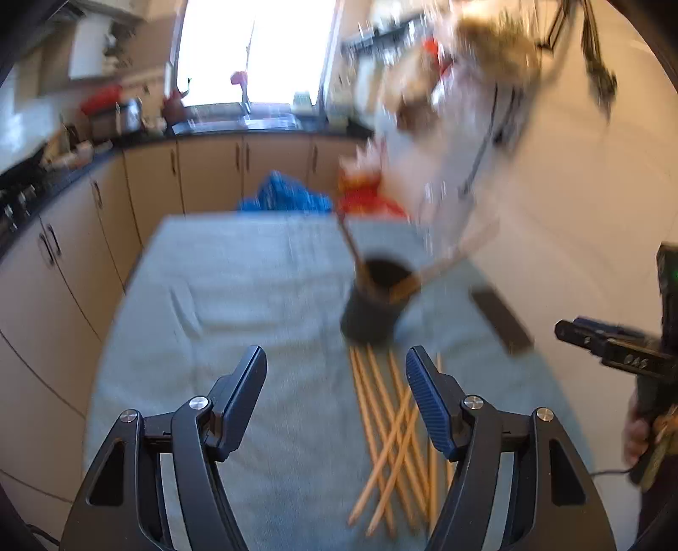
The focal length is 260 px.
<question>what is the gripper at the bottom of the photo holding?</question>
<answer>nothing, it's empty</answer>
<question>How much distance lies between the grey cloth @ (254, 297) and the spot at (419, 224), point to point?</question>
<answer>The Euclidean distance from the grey cloth @ (254, 297) to the spot at (419, 224) measures 15.9 inches.</answer>
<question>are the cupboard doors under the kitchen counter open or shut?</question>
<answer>the cupboard doors under the counter are shut.</answer>
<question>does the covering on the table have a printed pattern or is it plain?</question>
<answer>it's plain, with a few creases in it.</answer>
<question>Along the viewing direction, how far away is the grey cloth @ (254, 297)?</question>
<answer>The photo places the grey cloth @ (254, 297) at a depth of 14.5 inches.</answer>
